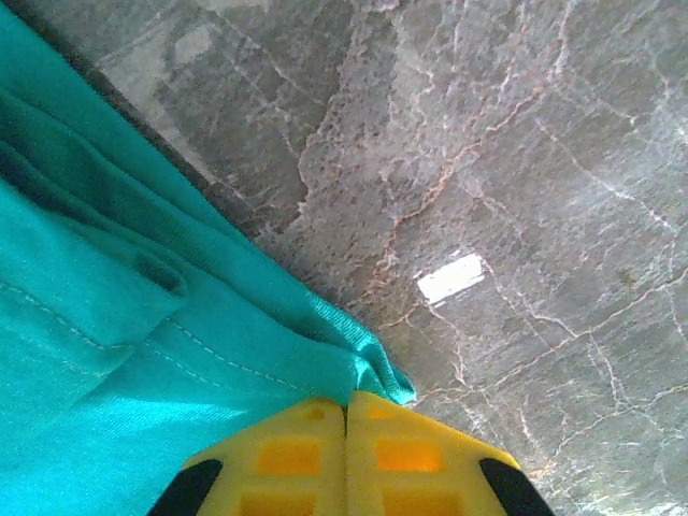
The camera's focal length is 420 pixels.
<question>What horizontal-and-vertical displacement aligns the gripper with the teal cloth at 108,355 in cm? Reply in plain English.</question>
<answer>For the TCP to aim directly at the teal cloth at 108,355, the required in-plane correction is 4.3 centimeters left and 2.4 centimeters up.</answer>
